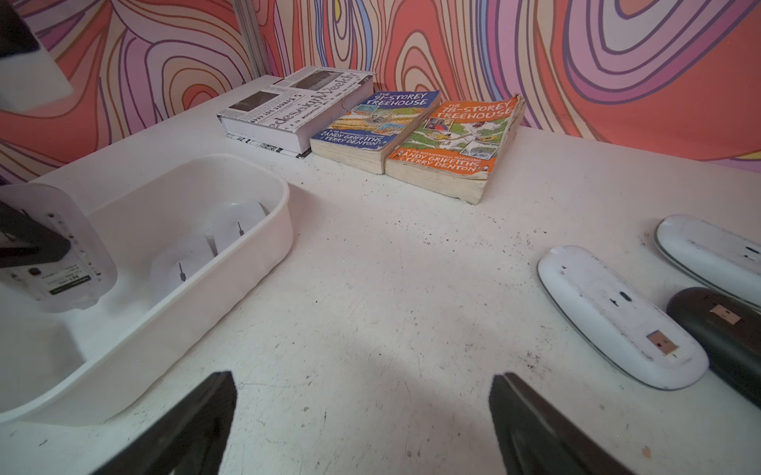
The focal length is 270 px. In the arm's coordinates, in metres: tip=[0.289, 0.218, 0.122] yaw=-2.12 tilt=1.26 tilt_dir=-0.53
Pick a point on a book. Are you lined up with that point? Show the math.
Book: at (360, 139)
Going straight down, the gripper lands at: (376, 451)
Offset right in the picture ≈ -0.017 m
Offset up in the picture ≈ 0.333 m
Picture right, in the arm's axes = (cos(yaw), sin(yaw)) = (cos(-2.12), sin(-2.12)) = (-0.522, -0.853)
Picture up, in the arm's axes = (-sin(yaw), cos(yaw)) = (0.853, -0.522)
Move = offset right * picture right + offset up * picture up = -0.017 * (-0.522, -0.853) + 0.333 * (0.853, -0.522) = (0.293, -0.159) m
Goal = tip + move = (0.289, 0.218) + (0.293, -0.159) = (0.582, 0.059) m
Length of the move = sqrt(0.293^2 + (-0.159)^2) = 0.333 m
Lined up (within 0.02 m)? 0.333 >= 0.02, so no
